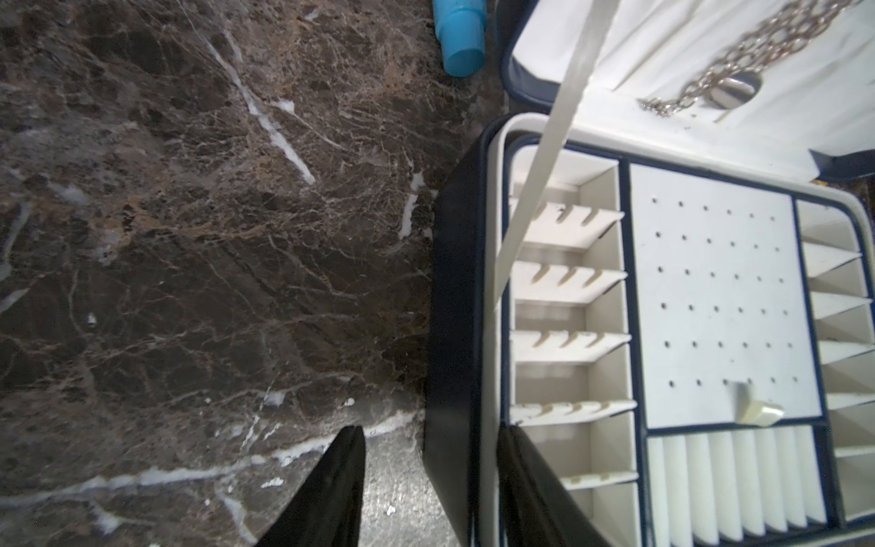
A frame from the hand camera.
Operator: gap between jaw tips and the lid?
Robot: 226mm
